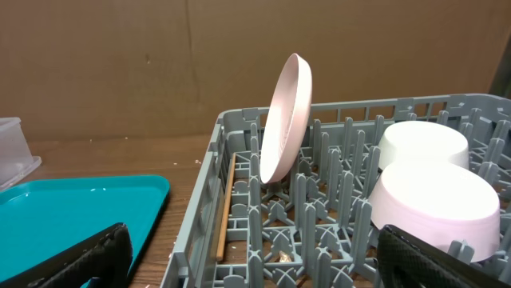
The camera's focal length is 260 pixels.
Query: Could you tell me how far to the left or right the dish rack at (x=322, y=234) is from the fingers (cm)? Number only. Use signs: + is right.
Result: 8.1
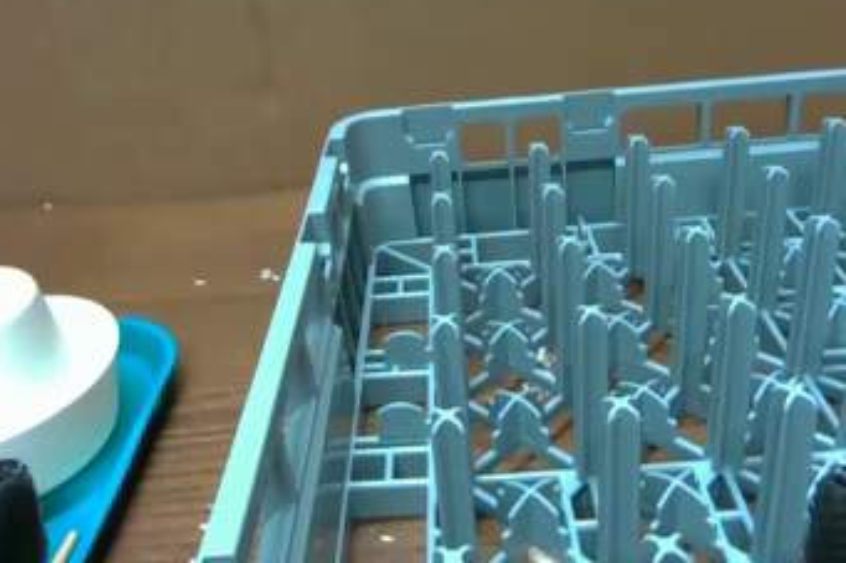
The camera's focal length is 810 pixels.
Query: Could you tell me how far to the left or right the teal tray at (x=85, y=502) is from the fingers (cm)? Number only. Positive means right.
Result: -14.7
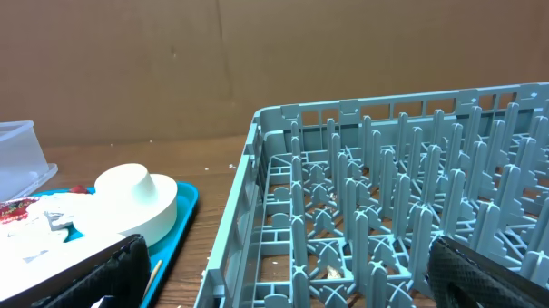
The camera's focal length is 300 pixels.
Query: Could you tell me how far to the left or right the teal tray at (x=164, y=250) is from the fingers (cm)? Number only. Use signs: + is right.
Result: -14.6
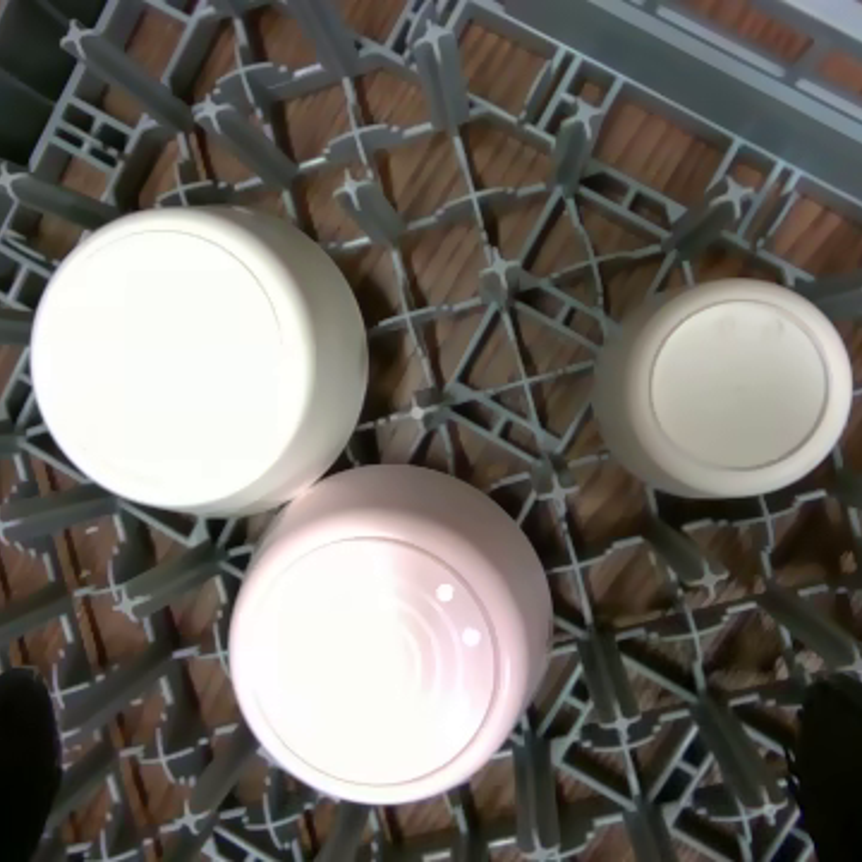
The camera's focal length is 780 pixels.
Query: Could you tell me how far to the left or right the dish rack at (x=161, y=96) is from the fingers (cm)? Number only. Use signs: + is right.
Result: -10.7
